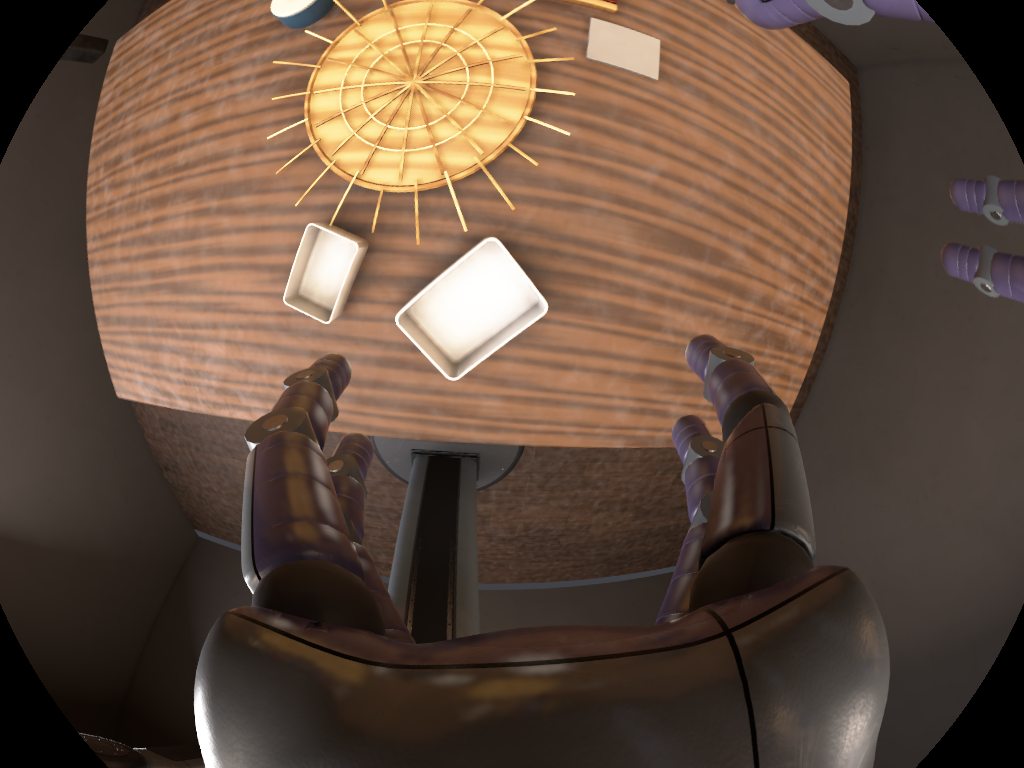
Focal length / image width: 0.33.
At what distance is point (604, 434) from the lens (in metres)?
0.633

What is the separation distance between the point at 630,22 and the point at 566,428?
0.747 metres

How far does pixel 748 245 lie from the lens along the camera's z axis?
0.476 meters

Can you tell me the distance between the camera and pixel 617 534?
6.459 ft

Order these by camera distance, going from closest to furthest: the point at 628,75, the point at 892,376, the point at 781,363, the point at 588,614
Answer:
the point at 628,75 → the point at 781,363 → the point at 892,376 → the point at 588,614

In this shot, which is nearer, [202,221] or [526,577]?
[202,221]

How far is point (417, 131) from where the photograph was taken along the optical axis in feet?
1.177

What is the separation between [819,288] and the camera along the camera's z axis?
0.520m

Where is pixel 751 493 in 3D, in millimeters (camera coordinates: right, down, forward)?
(43, 20, 47)

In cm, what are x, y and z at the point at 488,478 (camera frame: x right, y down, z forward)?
(-9.3, 37.3, 128.8)

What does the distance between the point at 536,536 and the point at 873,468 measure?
2.111 meters

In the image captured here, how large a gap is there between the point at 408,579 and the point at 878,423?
2.353 metres

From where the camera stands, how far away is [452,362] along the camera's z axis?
0.529 meters

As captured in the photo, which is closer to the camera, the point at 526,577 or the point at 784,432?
the point at 784,432

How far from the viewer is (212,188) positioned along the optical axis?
1.123 feet

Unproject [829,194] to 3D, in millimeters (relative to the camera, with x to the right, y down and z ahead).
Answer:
(705, -421, 417)

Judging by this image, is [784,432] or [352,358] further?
[352,358]

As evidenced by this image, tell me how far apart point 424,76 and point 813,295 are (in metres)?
0.866

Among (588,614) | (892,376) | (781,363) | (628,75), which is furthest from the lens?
(588,614)

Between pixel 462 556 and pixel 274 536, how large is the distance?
90.4 cm

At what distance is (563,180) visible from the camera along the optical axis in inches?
16.58

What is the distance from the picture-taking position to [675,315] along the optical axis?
0.531 meters

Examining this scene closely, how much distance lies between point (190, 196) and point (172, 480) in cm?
255.0
